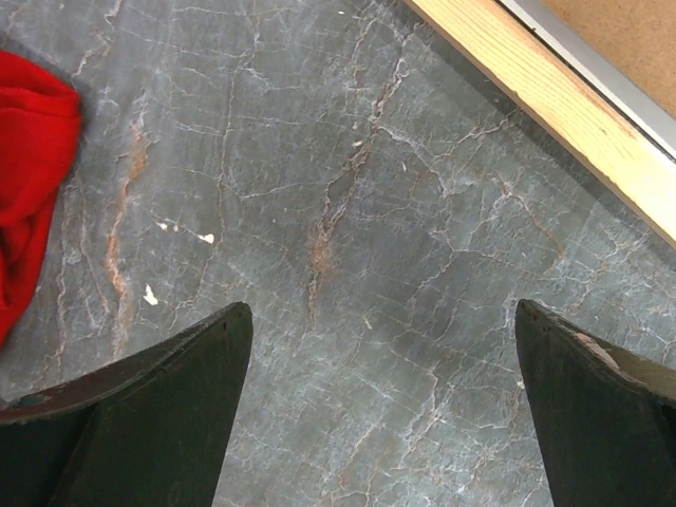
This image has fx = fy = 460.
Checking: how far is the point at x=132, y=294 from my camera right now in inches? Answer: 9.6
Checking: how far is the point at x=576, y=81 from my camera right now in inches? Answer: 5.7
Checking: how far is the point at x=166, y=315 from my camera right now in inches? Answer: 9.5
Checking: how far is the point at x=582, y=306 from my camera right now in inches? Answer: 6.9
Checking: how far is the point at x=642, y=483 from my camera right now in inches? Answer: 2.7
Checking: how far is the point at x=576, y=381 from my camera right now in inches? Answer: 3.8
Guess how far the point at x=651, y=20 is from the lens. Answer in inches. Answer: 5.5
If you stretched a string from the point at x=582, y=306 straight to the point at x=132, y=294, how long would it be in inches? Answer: 8.4
